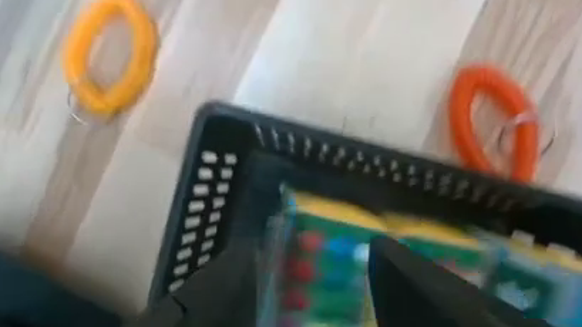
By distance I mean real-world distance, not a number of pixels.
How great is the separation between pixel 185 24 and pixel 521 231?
180mm

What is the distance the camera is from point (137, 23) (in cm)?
22.2

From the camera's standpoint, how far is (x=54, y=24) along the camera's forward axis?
0.227 metres

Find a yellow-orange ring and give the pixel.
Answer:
[108,51]

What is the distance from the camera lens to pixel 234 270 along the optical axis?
3.30 inches

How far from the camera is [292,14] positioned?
0.728 feet

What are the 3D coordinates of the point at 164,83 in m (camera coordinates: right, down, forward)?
(-0.062, -0.040, 0.225)

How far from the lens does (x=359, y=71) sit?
0.725 ft

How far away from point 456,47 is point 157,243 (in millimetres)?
172

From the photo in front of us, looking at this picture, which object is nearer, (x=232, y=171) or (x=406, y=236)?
(x=406, y=236)

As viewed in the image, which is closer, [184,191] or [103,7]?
[184,191]

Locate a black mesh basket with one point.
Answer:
(389,172)

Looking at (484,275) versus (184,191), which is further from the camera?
(184,191)

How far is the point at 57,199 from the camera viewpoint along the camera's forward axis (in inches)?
9.00

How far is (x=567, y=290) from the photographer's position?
0.125 m

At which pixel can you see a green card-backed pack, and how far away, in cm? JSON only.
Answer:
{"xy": [558, 286], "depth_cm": 12.5}

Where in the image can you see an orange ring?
(491, 122)

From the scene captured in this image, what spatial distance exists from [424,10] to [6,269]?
0.229 m

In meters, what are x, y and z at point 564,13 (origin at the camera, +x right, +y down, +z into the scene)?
(0.126, -0.070, 0.217)

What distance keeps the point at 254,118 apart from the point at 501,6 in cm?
13.4

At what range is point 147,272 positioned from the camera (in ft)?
0.745
